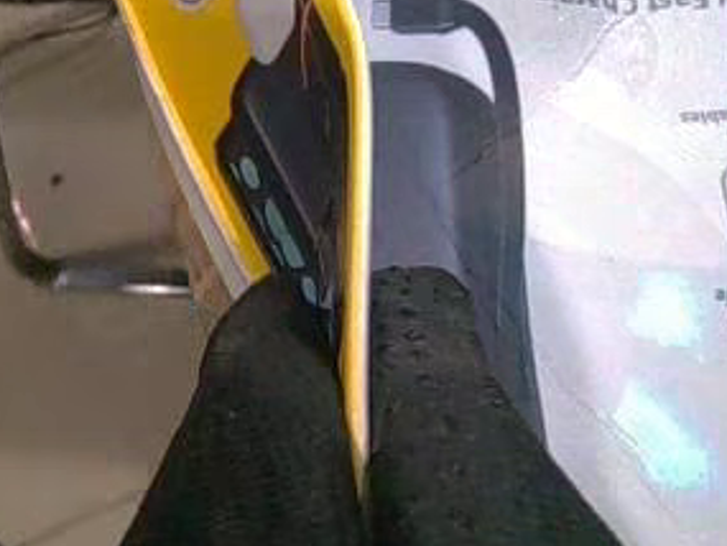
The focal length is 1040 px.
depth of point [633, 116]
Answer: 13 cm.
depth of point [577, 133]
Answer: 13 cm.
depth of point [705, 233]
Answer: 12 cm.
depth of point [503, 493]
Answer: 7 cm.
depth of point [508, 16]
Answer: 13 cm.
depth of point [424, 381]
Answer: 7 cm.
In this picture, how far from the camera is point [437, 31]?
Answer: 12 cm.
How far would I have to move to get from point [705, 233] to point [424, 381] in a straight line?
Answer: 6 cm.
